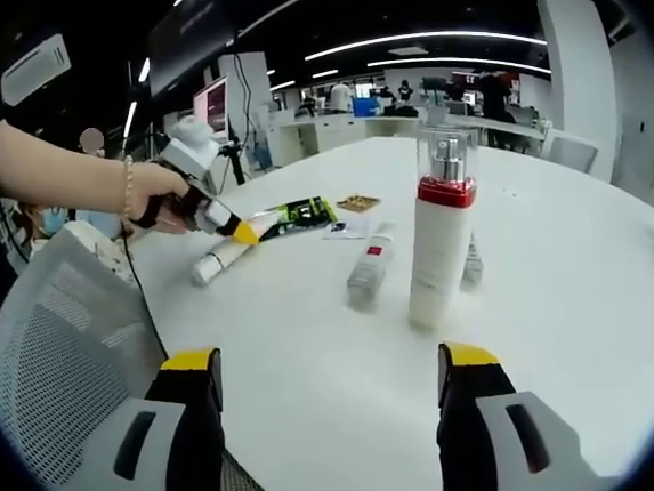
est. distance the point at 352,391 to the upright red-collared bottle at 439,242 (m): 0.13
the upright red-collared bottle at 439,242 camera distance (m): 0.15
farther from lens, the point at 352,391 or the point at 212,339: point at 212,339
farther object (the point at 299,268 | the point at 267,199): point at 267,199
distance camera to the point at 339,360 (m): 0.19
